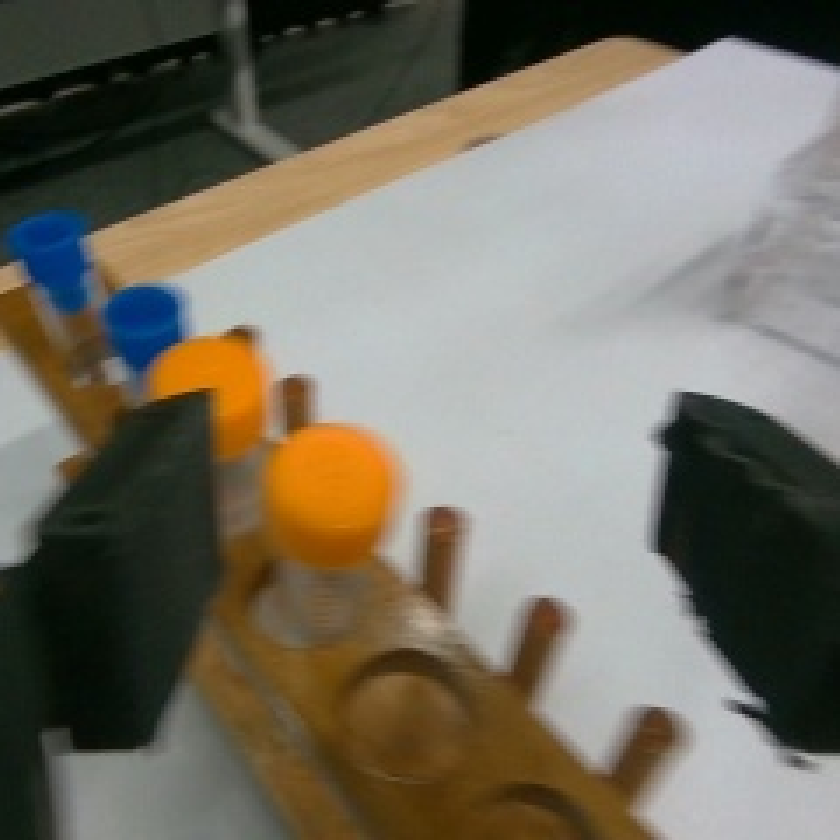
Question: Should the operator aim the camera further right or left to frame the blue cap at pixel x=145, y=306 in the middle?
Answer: Left

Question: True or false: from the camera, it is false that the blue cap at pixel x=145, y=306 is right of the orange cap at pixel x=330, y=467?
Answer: True

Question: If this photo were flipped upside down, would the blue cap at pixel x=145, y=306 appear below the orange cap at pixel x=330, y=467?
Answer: Yes

